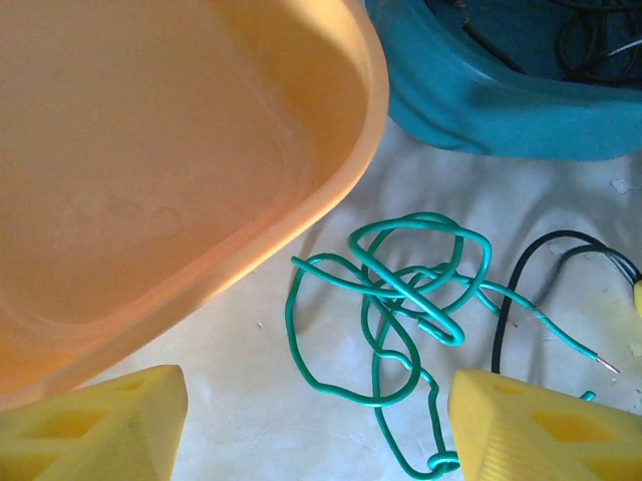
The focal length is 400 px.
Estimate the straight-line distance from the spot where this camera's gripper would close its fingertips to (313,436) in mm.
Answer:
64

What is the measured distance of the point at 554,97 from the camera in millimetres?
118

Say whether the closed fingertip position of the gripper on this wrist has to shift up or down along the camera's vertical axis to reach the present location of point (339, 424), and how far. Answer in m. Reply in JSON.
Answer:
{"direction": "down", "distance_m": 0.034}

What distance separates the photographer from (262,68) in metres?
0.166

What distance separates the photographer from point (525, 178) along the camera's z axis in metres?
0.185

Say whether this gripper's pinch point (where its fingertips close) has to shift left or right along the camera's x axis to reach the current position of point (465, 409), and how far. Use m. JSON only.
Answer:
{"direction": "right", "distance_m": 0.032}

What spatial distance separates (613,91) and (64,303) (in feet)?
0.640

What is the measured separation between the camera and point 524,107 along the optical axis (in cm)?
12.7

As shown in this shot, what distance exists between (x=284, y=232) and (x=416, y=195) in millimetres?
98

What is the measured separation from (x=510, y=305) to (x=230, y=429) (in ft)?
0.405

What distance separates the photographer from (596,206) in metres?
0.187

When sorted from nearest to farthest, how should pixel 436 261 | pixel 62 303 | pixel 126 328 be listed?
pixel 126 328 → pixel 62 303 → pixel 436 261

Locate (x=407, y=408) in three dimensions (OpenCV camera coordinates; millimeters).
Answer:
(36, 64, 153)

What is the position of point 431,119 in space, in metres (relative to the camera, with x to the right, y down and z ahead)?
(0.046, -0.048, 0.153)

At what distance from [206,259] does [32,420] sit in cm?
8.9

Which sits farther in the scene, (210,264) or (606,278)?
(606,278)

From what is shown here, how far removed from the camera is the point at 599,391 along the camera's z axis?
165 millimetres

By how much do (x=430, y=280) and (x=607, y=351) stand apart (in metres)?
0.086

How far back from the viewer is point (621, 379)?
16.7 centimetres

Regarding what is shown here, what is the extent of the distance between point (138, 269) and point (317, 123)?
8.7 cm

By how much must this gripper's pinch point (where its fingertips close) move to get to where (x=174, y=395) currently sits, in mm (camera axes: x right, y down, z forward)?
(-32, 0, -6)

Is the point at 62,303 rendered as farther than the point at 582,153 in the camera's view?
No

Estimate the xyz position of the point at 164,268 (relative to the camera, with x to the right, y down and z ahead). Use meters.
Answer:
(-0.057, 0.009, 0.150)

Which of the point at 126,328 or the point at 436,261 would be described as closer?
the point at 126,328

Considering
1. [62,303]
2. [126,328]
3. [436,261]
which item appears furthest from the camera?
[436,261]

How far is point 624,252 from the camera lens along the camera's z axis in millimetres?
183

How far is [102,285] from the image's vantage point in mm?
145
